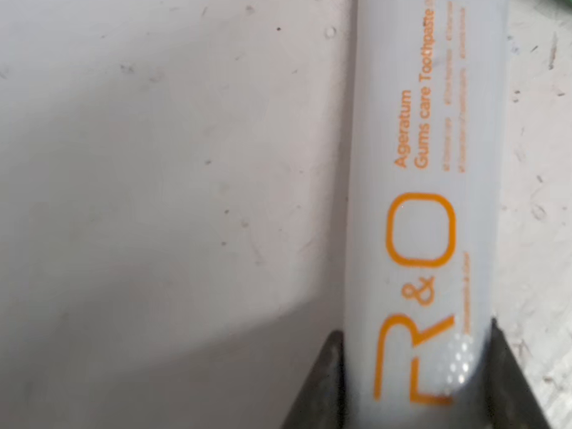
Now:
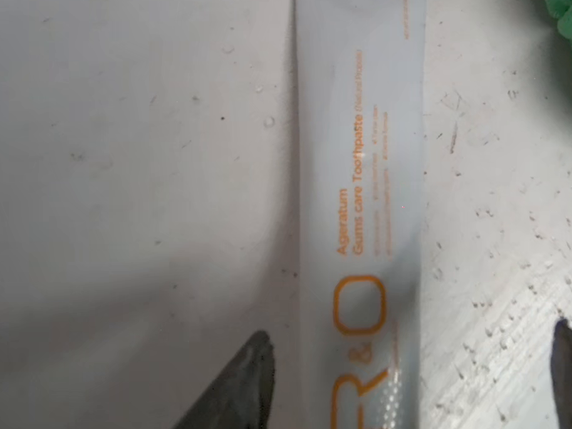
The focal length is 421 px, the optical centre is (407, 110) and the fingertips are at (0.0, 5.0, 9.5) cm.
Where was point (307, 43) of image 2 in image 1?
out of view
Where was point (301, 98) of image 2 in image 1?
[365, 0]
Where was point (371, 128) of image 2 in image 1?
[445, 23]
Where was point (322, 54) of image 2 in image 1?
out of view
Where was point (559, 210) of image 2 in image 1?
out of view
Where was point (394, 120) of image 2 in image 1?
[473, 18]
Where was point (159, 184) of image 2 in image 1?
[210, 99]
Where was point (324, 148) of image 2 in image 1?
[386, 49]
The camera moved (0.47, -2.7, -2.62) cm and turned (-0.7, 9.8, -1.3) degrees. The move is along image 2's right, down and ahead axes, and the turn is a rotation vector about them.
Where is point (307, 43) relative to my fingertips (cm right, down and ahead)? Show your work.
Same point in image 1: out of view, so can't triangulate
Estimated depth ~ 14.7 cm
Right of the camera = (x - centre x) * depth / focal length = (307 - 407) * 14.7 / 421 = -3.5 cm
Down from the camera = (y - centre y) * depth / focal length = (43 - 110) * 14.7 / 421 = -2.3 cm
From the fingertips = (right, down, depth) - fingertips = (-3.5, -2.3, 14.7) - (0.0, 5.0, 9.5) = (-3.5, -7.3, 5.2) cm
Between the fingers? no
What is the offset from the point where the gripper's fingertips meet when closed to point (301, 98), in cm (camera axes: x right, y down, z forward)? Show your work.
Same point in image 1: (365, 0)
Lens distortion: small
Corrected for the turn = (365, 0) rotated by (0.7, -9.8, 1.3) degrees = (293, -11)
Disparity in y = -11 - 98 = -109 px
Pixels from centre = -11 - 110 = -121 px
Depth = (focal length * move down - pixels from centre * move ahead) / disparity = (421 * (-2.7) - (-121) * (-2.62)) / (-109) = (-1136.7 - 317.02) / (-109) = -1453.72 / (-109) = 13.3 cm
Right of the camera = (x - centre x) * depth / focal length = (301 - 407) * 13.3 / 421 = -3.3 cm
Down from the camera = (y - centre y) * depth / focal length = (98 - 110) * 13.3 / 421 = -0.4 cm
From the fingertips = (right, down, depth) - fingertips = (-3.3, -0.4, 13.3) - (0.0, 5.0, 9.5) = (-3.3, -5.4, 3.8) cm
Between the fingers? no
